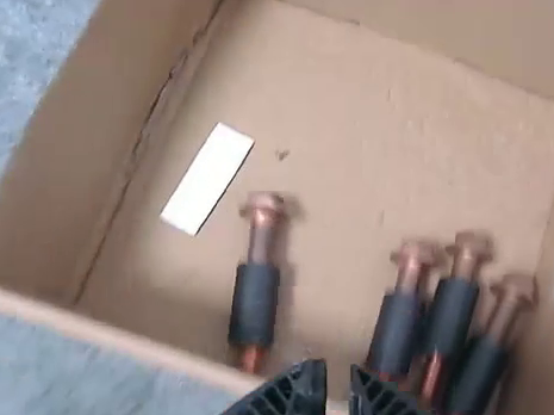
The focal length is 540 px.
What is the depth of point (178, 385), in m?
0.220
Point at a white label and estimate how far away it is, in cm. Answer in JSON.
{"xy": [207, 179], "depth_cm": 24.0}
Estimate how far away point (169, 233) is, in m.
0.234
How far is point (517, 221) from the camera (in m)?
0.253
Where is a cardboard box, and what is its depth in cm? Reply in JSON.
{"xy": [87, 215], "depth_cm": 21.3}
